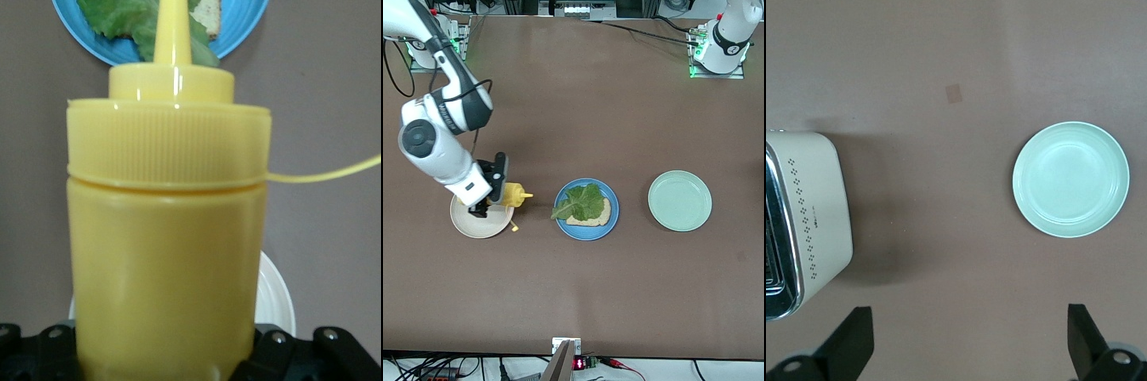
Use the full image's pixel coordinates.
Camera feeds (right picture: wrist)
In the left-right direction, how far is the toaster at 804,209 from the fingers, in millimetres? 244 mm to the left, more or less.
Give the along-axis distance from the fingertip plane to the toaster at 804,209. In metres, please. 0.277 m from the fingertips.
